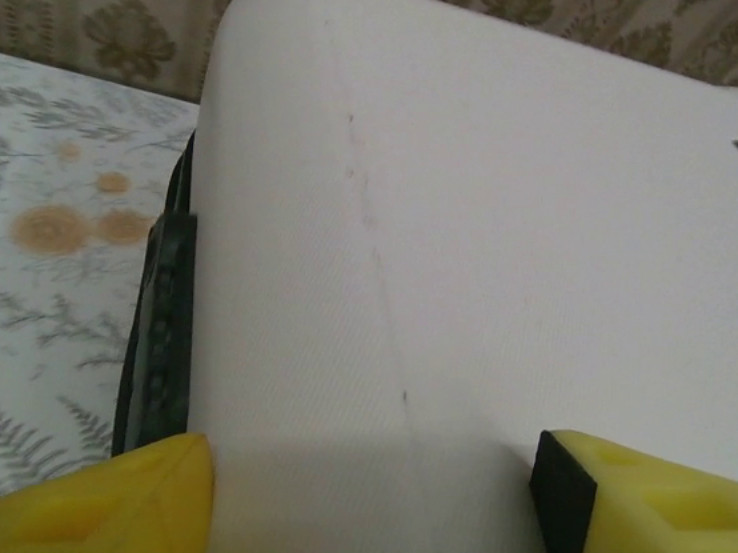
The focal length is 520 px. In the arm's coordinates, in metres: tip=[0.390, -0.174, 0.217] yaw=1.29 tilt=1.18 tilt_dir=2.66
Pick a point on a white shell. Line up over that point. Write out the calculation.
White shell: pixel (470, 259)
Where the gripper would land: (368, 470)
Gap right in the picture ≈ 0.026 m
Gap up in the picture ≈ 0.057 m
Picture right, in the arm's axes = (cos(yaw), sin(yaw)) = (cos(1.29), sin(1.29)) = (0.277, 0.961)
Picture up, in the arm's axes = (-sin(yaw), cos(yaw)) = (-0.961, 0.277)
Move = gap right * picture right + gap up * picture up = 0.026 * (0.277, 0.961) + 0.057 * (-0.961, 0.277) = (-0.048, 0.041) m
Goal = tip + move = (0.390, -0.174) + (-0.048, 0.041) = (0.342, -0.133) m
Distance to move = sqrt((-0.048)^2 + 0.041^2) = 0.063 m
Already lined up (within 0.02 m)? 0.063 >= 0.02, so no
